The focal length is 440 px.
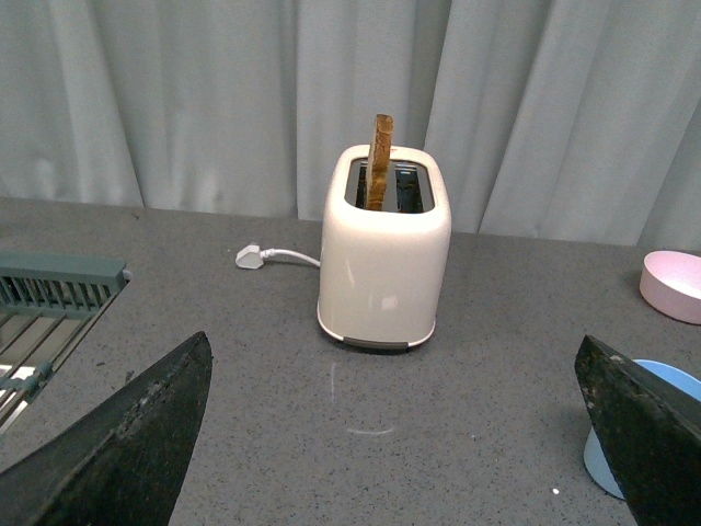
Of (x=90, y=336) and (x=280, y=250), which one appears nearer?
(x=90, y=336)

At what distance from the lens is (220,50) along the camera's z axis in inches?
23.79

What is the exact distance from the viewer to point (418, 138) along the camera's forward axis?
0.66 metres

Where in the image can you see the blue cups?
(669, 378)

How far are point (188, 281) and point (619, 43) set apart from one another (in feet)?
2.11

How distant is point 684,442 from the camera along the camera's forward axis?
71mm

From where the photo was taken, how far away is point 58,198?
30.08 inches

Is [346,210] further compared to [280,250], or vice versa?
[280,250]

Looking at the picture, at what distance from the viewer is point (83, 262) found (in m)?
0.59

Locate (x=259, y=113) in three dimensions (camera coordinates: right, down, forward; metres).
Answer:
(-0.136, -0.234, 0.653)

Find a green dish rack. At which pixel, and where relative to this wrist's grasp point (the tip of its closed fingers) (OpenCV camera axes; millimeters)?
(48, 317), offset (-413, 45, 477)

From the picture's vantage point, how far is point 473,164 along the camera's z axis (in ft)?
2.20

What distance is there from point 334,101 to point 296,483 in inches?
19.64

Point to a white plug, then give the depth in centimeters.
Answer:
[249,258], 60.5 centimeters

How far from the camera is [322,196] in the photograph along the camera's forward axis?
71.5 centimetres

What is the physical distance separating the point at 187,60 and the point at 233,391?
475 millimetres

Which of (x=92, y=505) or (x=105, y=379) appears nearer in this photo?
(x=92, y=505)

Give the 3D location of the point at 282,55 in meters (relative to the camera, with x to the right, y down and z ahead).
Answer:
(-0.096, -0.303, 0.615)

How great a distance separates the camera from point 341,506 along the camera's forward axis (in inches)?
13.59
